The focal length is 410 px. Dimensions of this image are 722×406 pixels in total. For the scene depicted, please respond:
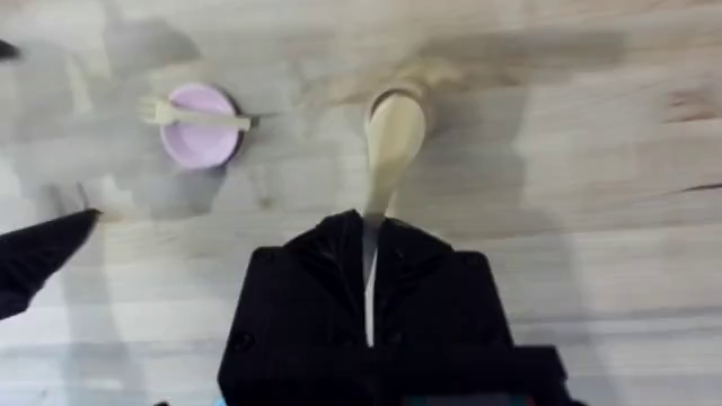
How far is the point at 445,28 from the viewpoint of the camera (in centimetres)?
35.7

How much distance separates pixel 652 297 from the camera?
380 millimetres

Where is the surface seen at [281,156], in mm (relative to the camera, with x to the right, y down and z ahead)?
(-82, -40, 401)

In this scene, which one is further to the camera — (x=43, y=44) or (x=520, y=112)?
(x=43, y=44)

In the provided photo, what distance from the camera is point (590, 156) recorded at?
1.191 feet

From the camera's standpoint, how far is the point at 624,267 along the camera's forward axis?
379 mm

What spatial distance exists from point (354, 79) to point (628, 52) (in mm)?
231

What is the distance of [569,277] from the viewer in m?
0.388

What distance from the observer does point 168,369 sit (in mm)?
467

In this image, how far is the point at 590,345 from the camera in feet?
1.304

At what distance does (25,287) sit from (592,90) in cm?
43.8

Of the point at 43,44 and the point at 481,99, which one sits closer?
the point at 481,99

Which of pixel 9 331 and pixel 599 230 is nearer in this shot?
pixel 599 230

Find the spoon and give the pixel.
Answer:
(388, 142)

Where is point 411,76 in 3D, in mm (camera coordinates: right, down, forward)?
(41, -109, 370)

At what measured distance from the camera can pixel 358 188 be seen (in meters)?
0.398

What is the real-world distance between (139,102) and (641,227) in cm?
48.9

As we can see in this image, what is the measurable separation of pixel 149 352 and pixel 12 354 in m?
0.179
